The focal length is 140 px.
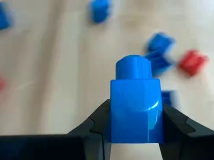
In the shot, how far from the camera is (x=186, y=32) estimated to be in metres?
0.259

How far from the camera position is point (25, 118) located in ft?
0.608

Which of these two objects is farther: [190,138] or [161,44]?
[161,44]

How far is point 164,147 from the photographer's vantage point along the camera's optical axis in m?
0.079

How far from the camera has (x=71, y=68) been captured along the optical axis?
21.8cm

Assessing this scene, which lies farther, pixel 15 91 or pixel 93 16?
pixel 93 16

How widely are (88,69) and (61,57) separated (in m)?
0.047

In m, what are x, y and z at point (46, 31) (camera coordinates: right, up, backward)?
(-0.100, 0.080, -0.248)

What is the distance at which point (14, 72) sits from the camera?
8.40 inches

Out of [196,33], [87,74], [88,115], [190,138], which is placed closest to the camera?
[190,138]

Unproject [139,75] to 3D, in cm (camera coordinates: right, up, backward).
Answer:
(2.2, 0.3, -9.3)

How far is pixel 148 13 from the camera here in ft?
0.912

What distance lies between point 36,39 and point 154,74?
0.639ft

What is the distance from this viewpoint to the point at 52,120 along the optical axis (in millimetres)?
185

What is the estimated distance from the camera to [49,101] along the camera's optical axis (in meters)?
0.195

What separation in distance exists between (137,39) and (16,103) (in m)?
0.203

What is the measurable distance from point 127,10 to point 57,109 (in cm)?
22.3

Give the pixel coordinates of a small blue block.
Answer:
[136, 111]
